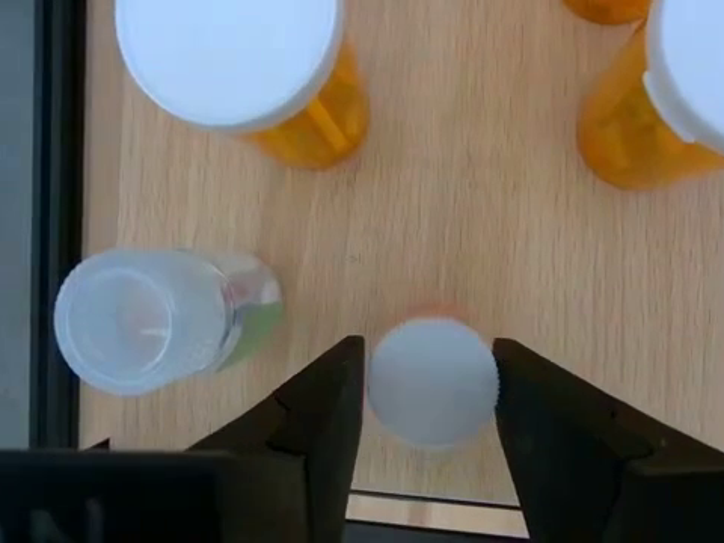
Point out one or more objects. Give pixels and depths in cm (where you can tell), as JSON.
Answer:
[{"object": "small bottle", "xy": [430, 377], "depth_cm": 9.1}, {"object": "clear bottle", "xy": [156, 319]}]

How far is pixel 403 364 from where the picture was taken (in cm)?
9.1

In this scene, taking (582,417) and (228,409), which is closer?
(582,417)

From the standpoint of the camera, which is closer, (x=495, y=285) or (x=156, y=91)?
(x=156, y=91)

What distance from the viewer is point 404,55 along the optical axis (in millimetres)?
154

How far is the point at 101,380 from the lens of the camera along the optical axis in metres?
0.09

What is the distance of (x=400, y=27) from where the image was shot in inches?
6.08

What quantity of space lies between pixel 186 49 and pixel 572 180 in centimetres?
11.1

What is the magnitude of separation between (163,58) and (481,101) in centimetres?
9.4

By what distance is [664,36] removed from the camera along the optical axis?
0.273 ft

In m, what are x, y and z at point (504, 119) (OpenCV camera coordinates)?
(0.044, -0.047, 0.149)

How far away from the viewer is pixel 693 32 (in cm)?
8.3

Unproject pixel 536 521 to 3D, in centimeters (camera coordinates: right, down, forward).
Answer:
(2.9, 4.2, 8.0)

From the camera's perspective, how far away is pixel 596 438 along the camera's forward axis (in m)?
0.06

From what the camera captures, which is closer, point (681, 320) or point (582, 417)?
point (582, 417)

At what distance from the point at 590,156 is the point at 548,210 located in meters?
0.02

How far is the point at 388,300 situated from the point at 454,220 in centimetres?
3.2

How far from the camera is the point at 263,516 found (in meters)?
0.05
